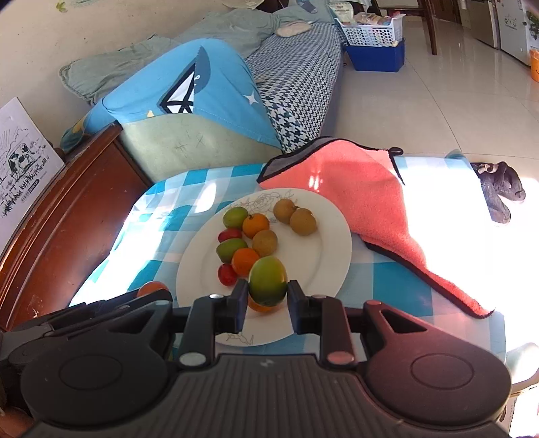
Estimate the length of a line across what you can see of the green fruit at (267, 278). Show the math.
Physical size ≈ 2.8 cm
Edge pixels: (265, 257), (270, 306)
Size in pixels = √((270 − 265)² + (306 − 257)²) = 49 px
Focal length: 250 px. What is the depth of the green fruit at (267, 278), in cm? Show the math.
Depth = focal length × physical size ÷ size in pixels = 250 × 2.8 ÷ 49 = 14.3 cm
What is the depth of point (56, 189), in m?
0.31
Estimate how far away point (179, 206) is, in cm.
42.4
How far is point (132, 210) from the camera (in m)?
0.48
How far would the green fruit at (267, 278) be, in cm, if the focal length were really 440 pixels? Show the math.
Depth = focal length × physical size ÷ size in pixels = 440 × 2.8 ÷ 49 = 25.1 cm
